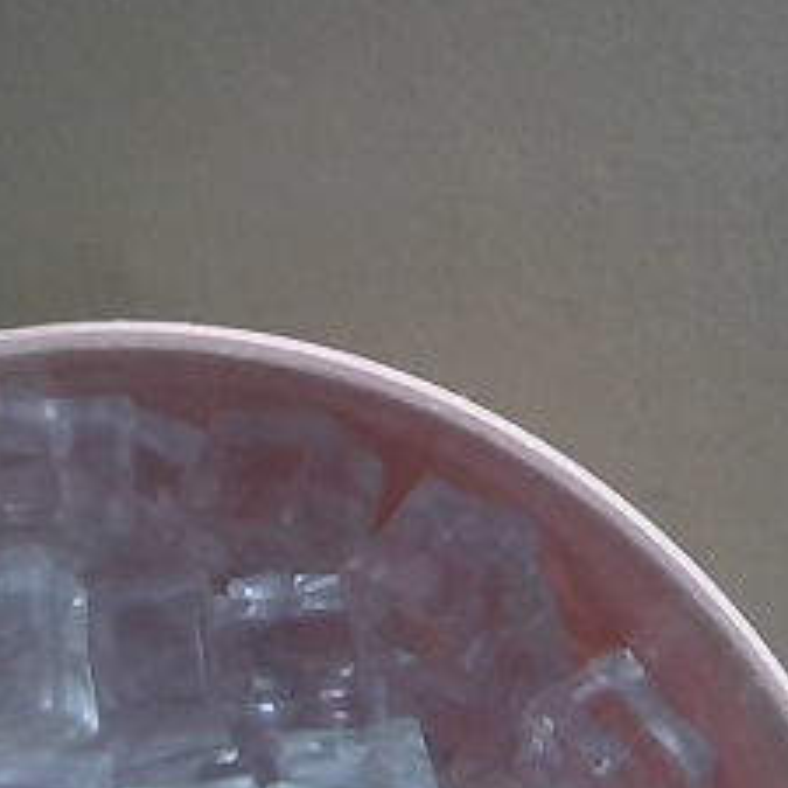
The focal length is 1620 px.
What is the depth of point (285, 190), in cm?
30.8
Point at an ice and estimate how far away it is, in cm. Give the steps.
Position in the image: (5, 618)
Endpoints: (3, 551), (12, 737)
Apparent span = √((12 − 3)² + (737 − 551)²) = 186 px
Real span ≈ 2.8 cm
Distance = focal length × real span / apparent span = 1620 × 2.8 / 186 = 24.4 cm
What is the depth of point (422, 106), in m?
0.307
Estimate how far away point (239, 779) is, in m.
0.246
